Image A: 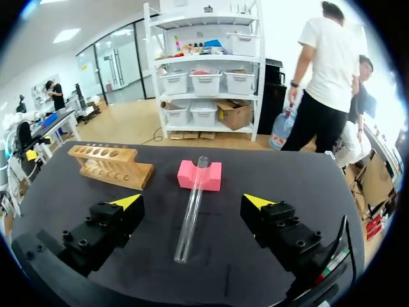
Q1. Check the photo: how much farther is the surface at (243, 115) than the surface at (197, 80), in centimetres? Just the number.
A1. 27.8

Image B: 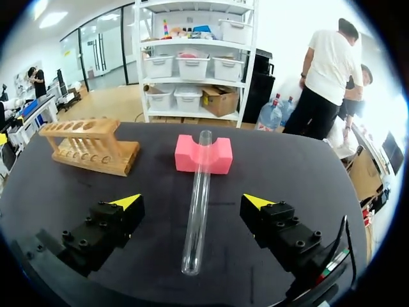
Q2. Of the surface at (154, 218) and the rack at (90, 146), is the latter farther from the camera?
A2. Yep.

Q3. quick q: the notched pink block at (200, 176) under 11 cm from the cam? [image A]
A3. Nope.

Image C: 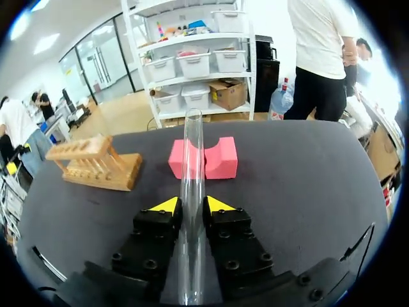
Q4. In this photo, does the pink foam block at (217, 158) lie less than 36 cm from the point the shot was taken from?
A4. Yep.

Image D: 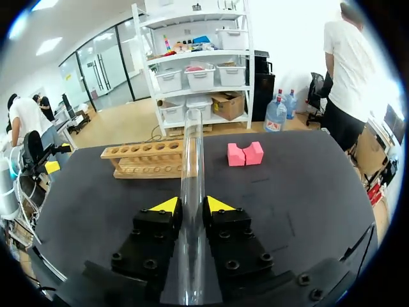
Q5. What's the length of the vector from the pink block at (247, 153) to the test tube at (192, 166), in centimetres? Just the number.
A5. 24.1

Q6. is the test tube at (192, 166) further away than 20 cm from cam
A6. Nope.

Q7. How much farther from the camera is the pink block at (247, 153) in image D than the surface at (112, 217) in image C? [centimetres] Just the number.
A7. 16.5

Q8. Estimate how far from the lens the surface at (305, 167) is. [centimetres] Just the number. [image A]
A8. 26.8

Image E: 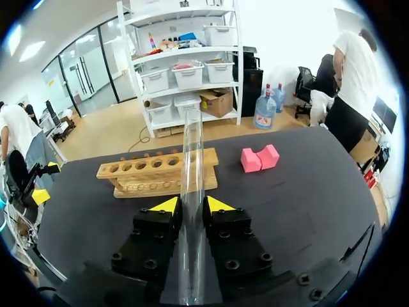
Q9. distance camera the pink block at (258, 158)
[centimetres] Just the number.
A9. 29.6

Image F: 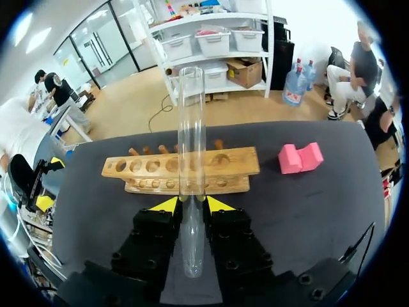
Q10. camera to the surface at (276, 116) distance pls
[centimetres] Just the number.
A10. 122.7

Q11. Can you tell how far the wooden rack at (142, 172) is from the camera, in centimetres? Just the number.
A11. 17.3

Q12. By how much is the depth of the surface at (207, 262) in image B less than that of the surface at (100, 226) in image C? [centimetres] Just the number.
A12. 3.2

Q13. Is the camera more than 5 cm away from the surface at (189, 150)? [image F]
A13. Yep.

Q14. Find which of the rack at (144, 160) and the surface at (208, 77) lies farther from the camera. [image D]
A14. surface at (208, 77)

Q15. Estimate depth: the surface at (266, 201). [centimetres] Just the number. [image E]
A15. 23.4

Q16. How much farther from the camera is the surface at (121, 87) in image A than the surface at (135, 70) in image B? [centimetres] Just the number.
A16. 61.4

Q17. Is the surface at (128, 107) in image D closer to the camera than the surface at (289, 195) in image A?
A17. Nope.

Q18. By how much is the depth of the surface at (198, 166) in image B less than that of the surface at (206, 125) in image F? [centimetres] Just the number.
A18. 114.5

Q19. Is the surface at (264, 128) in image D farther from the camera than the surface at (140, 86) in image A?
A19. Nope.

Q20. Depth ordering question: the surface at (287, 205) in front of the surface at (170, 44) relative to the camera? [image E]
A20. Yep.

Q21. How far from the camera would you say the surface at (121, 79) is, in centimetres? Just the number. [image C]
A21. 289.7

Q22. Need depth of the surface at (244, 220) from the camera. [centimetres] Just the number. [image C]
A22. 6.8

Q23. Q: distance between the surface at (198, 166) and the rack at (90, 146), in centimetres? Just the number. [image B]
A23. 21.7

